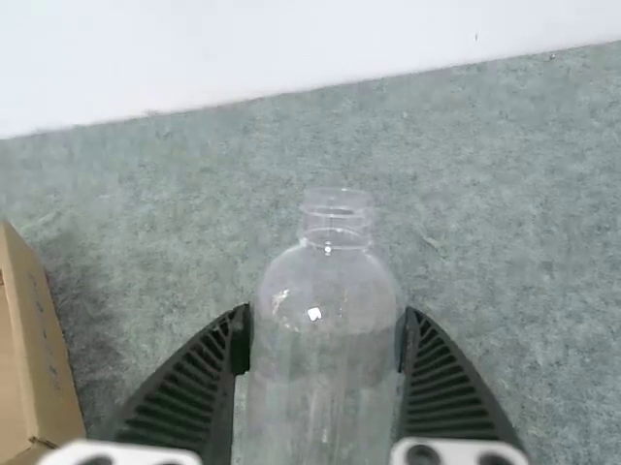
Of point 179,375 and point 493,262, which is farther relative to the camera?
point 493,262

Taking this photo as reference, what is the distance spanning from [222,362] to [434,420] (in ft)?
0.163

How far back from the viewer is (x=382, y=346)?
13.0 cm

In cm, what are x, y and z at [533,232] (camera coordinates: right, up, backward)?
(13.7, -0.1, -26.7)

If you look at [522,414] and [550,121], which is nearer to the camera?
[522,414]

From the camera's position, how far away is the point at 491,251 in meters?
0.262

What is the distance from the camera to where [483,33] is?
1.259ft

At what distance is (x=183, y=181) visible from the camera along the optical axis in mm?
318

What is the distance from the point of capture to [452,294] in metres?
0.248

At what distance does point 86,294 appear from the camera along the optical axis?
27.1cm

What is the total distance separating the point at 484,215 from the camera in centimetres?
27.8

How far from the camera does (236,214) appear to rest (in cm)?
29.5

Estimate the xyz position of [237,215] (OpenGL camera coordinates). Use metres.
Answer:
(-0.047, 0.010, -0.294)

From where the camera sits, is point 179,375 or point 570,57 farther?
point 570,57

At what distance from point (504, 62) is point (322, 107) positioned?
16.8cm

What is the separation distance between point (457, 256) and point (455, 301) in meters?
0.031

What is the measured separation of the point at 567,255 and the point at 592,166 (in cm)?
8.1
